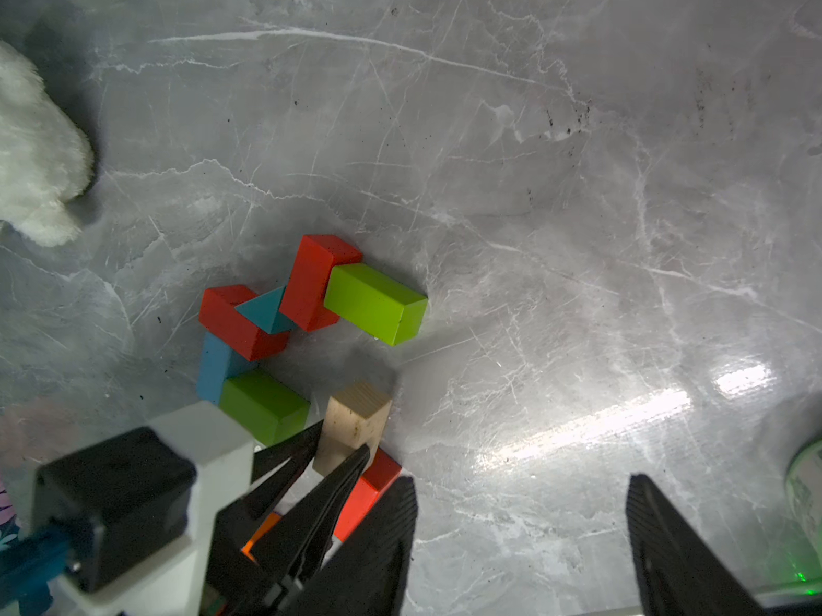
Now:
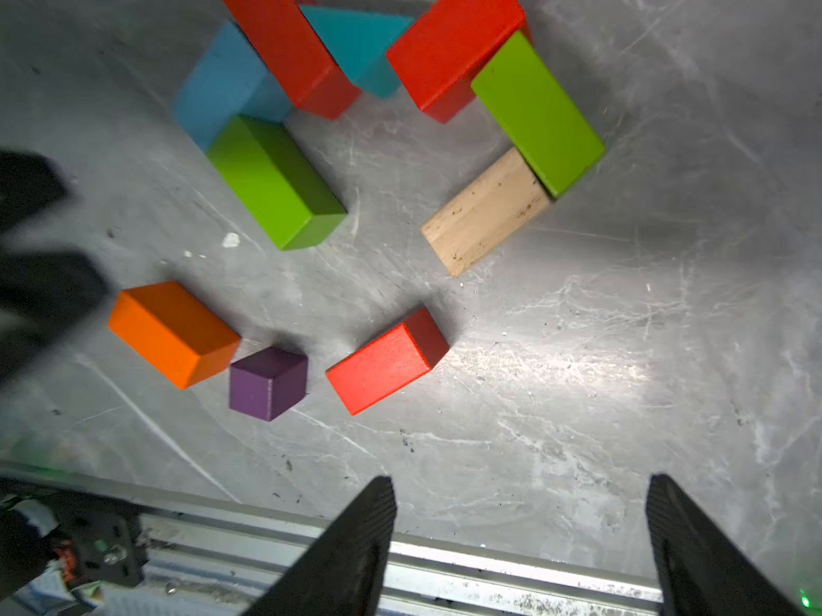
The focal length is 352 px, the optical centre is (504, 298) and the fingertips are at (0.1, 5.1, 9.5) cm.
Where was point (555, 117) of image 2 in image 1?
[371, 300]
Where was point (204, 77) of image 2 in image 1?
[205, 366]
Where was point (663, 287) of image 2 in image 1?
[508, 359]
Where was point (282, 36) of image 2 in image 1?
[231, 327]
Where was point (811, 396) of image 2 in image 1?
[653, 390]
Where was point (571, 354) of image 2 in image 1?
[476, 436]
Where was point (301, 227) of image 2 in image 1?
[275, 430]
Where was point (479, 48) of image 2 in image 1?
[319, 281]
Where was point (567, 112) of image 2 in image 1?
[374, 295]
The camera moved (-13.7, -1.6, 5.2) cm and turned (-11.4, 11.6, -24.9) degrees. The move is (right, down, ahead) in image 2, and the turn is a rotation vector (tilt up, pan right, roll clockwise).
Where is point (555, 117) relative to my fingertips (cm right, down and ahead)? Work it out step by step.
Match in image 1: (371, 300)
Lens distortion: small
Corrected for the turn = (371, 300) rotated by (11.4, -11.6, 24.9) degrees = (307, 146)
Shift in x = 307 - 555 = -248 px
Pixels from centre = 307 - 504 = -197 px
Depth = (focal length * move right - pixels from centre * move ahead) / shift = (352 * (-13.7) - (-197) * 5.2) / (-248) = (-4822.4 - (-1024.4)) / (-248) = -3798 / (-248) = 15.3 cm
Right of the camera ~ 2.2 cm
Down from the camera ~ -7.3 cm
Offset = (right, down, depth) - fingertips = (2.2, -7.3, 15.3) - (0.1, 5.1, 9.5) = (2.1, -12.4, 5.8) cm
Between the fingers? no
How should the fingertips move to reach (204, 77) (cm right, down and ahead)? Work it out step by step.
Match in image 1: (205, 366)
Lens distortion: small
Corrected for the turn = (205, 366) rotated by (11.4, -11.6, 24.9) degrees = (63, 121)
Shift in x = 63 - 204 = -141 px
Pixels from centre = 63 - 504 = -441 px
Depth = (focal length * move right - pixels from centre * move ahead) / shift = (352 * (-13.7) - (-441) * 5.2) / (-141) = (-4822.4 - (-2293.2)) / (-141) = -2529.2 / (-141) = 17.9 cm
Right of the camera ~ -15.4 cm
Down from the camera ~ -10.5 cm
Offset = (right, down, depth) - fingertips = (-15.4, -10.5, 17.9) - (0.1, 5.1, 9.5) = (-15.5, -15.6, 8.4) cm
Between the fingers? no
